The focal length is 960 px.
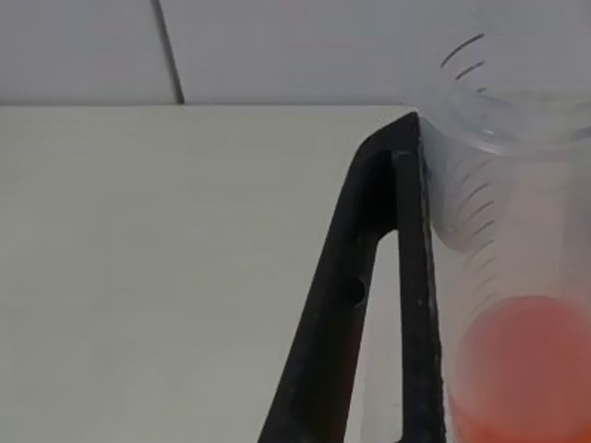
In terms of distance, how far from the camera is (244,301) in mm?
353

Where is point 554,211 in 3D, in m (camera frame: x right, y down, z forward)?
(0.030, -0.001, 0.108)

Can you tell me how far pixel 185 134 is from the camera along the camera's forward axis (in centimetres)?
42.2

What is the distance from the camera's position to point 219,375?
0.33m

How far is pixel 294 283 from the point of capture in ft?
1.17

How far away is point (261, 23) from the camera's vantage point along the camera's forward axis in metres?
0.40

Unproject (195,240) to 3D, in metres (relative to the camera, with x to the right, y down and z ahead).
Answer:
(-0.036, 0.007, 0.377)

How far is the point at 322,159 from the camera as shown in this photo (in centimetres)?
39.9

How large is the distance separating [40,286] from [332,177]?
11.6 centimetres

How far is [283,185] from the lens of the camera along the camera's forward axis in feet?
1.29

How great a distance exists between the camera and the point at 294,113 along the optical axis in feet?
1.39

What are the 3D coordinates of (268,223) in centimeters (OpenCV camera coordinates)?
(-0.9, 0.1, 37.9)

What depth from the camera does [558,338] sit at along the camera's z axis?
0.406ft
